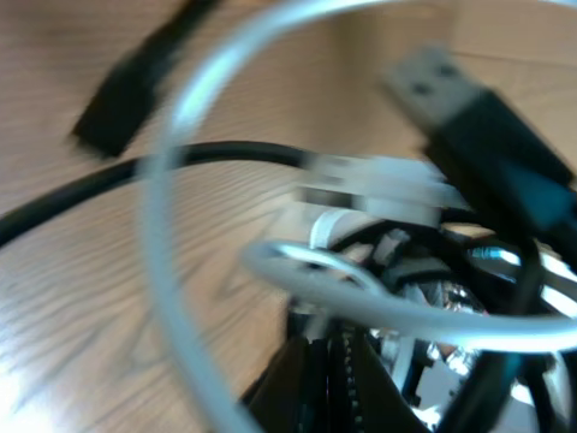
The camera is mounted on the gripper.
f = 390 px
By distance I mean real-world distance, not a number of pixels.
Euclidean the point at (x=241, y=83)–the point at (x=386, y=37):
293 millimetres
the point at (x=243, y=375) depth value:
425 millimetres
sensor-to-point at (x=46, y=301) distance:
218 millimetres
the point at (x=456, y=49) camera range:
795 millimetres
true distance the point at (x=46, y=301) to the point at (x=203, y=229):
114 millimetres
